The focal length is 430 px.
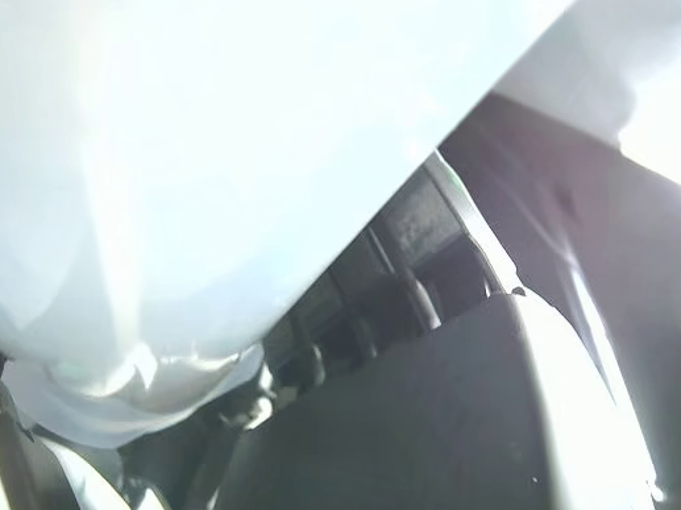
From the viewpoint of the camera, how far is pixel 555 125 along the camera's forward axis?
44.0cm

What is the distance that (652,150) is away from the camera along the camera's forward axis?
15.80 inches

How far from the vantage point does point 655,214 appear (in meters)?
0.41

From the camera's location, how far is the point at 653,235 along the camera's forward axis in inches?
16.25

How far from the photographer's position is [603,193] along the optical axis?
0.43 meters

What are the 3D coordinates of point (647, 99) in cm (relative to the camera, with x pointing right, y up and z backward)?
(25.5, 12.9, -37.1)

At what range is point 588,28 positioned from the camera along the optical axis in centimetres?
35.3

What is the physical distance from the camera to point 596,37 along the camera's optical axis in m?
0.35

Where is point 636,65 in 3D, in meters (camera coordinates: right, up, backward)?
(0.235, 0.150, -0.355)

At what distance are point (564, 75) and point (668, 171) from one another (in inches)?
5.24

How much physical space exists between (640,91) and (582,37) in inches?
2.65

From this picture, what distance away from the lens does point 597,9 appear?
339 millimetres

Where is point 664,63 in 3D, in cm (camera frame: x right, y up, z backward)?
(24.9, 14.7, -34.3)

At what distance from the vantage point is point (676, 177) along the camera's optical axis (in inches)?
15.83
